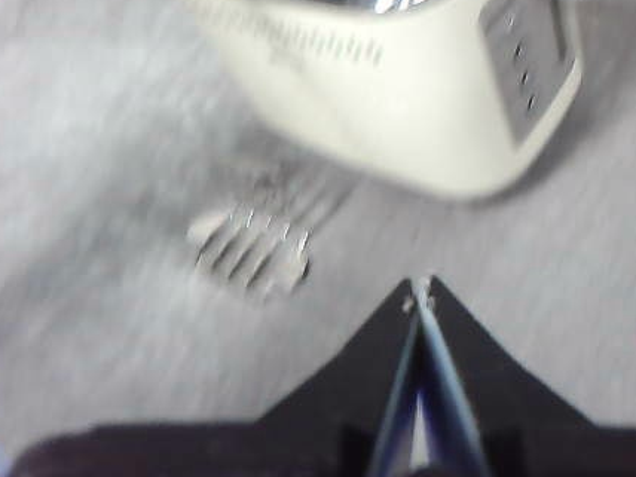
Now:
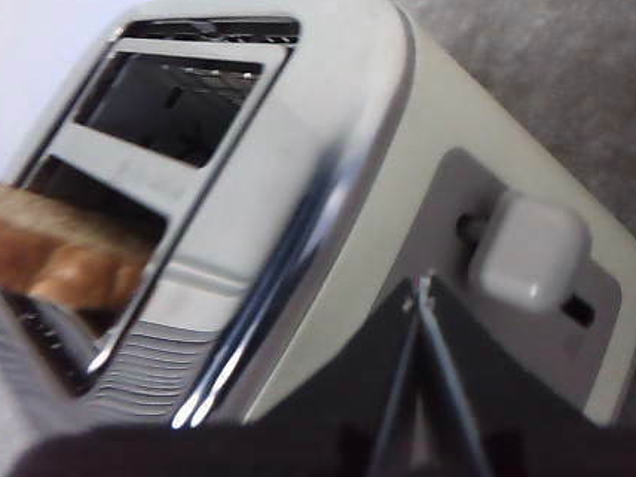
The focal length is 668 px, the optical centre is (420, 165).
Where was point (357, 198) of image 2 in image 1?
out of view
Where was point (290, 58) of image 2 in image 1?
out of view
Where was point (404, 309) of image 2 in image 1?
on the gripper
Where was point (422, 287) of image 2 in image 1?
on the gripper
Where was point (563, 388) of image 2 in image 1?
[547, 89]
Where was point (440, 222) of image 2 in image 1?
out of view
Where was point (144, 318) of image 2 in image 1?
out of view
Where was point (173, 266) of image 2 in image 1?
out of view
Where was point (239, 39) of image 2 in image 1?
out of view
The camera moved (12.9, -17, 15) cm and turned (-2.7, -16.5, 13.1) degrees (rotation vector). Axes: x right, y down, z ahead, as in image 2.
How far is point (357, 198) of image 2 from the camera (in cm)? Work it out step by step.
In image 1: out of view, so can't triangulate
Estimated depth ≈ 15.7 cm
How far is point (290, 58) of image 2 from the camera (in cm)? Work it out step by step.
In image 1: out of view, so can't triangulate
Estimated depth ≈ 19.3 cm
